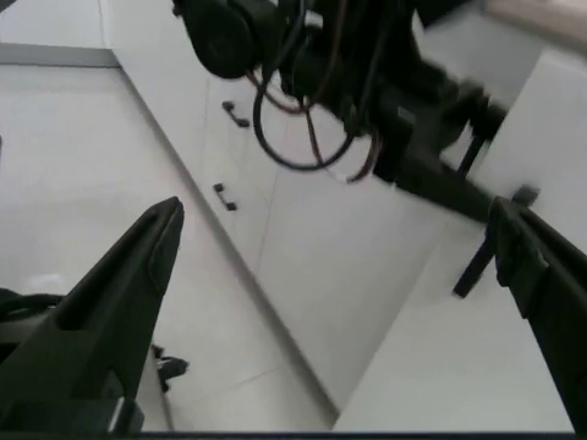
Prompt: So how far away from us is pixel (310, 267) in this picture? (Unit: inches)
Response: Pixel (310, 267) appears at a camera distance of 28.0 in.

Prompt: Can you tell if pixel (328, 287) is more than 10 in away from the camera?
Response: yes

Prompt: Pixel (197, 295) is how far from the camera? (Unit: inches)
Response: Relative to the camera, pixel (197, 295) sits at a depth of 39.3 in.

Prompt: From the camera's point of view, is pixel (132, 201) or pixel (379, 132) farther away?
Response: Of pixel (379, 132) and pixel (132, 201), the one with the larger depth is pixel (132, 201).

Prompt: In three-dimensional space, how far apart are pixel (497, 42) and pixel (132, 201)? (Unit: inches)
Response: Pixel (132, 201) lies at a distance from pixel (497, 42) of about 43.2 in.

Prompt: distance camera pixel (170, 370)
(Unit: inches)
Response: Measured from the camera, pixel (170, 370) is 25.3 in away.

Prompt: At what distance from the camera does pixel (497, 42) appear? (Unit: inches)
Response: In camera coordinates, pixel (497, 42) has a depth of 13.8 in.

